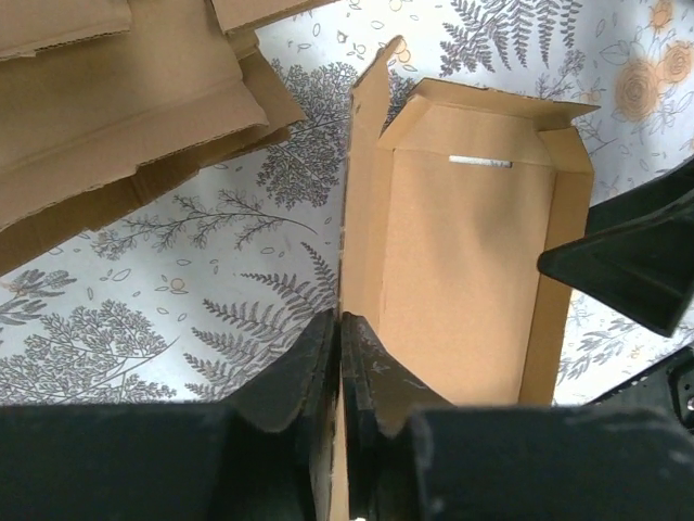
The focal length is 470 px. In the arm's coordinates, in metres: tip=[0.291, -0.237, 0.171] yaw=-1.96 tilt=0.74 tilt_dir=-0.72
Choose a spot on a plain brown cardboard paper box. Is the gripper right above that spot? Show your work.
Plain brown cardboard paper box: at (21, 132)
Where the gripper would land: (270, 252)
Gap right in the image ~ -0.125 m
Gap up in the image ~ 0.068 m
Image right, in the arm's axes = (cos(yaw), sin(yaw)) = (cos(-1.96), sin(-1.96)) = (-0.379, -0.925)
Image up, in the arm's axes = (-sin(yaw), cos(yaw)) = (0.925, -0.379)
Move = gap right * image right + gap up * image up = -0.125 * (-0.379, -0.925) + 0.068 * (0.925, -0.379) = (0.110, 0.090) m
Target = tip + move = (0.291, -0.237) + (0.110, 0.090) = (0.401, -0.147) m
Distance to move = sqrt(0.110**2 + 0.090**2) = 0.142 m
Lined up (within 0.02 m)? 0.142 >= 0.02, so no
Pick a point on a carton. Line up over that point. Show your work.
Carton: at (471, 178)
Where the gripper would land: (270, 252)
Gap right in the image ~ 0.138 m
Gap up in the image ~ 0.047 m
Image right, in the arm's axes = (cos(yaw), sin(yaw)) = (cos(-1.96), sin(-1.96)) = (-0.379, -0.925)
Image up, in the arm's axes = (-sin(yaw), cos(yaw)) = (0.925, -0.379)
Move = gap right * image right + gap up * image up = 0.138 * (-0.379, -0.925) + 0.047 * (0.925, -0.379) = (-0.009, -0.145) m
Target = tip + move = (0.291, -0.237) + (-0.009, -0.145) = (0.282, -0.382) m
Distance to move = sqrt((-0.009)**2 + (-0.145)**2) = 0.145 m
Lined up to begin with (within 0.02 m)? 0.145 >= 0.02, so no
